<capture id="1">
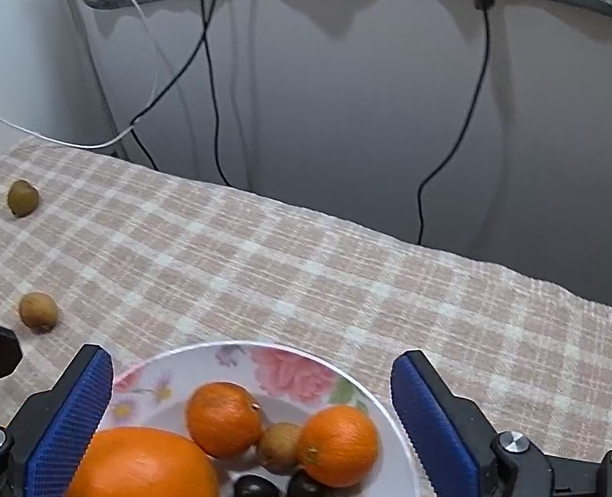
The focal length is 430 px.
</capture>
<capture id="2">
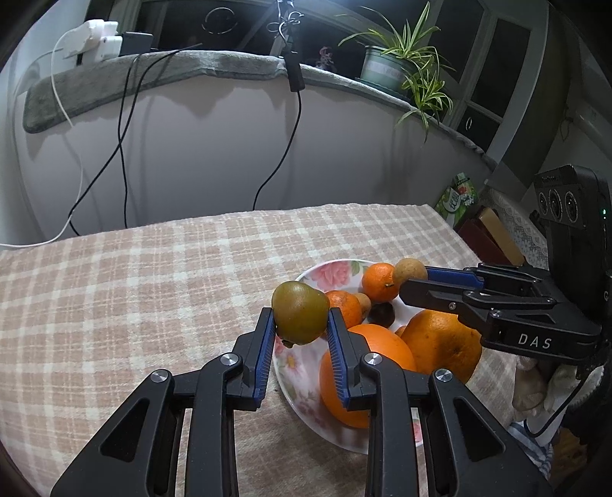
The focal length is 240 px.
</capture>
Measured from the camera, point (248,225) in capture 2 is 27.1 centimeters away.
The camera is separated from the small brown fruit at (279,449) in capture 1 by 18.7 centimeters.
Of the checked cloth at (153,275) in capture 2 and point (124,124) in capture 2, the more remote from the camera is point (124,124) in capture 2.
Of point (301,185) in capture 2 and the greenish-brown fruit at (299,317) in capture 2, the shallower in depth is the greenish-brown fruit at (299,317) in capture 2.
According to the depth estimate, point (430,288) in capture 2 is 13.3 centimeters from the camera.
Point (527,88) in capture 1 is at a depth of 31.3 centimeters.
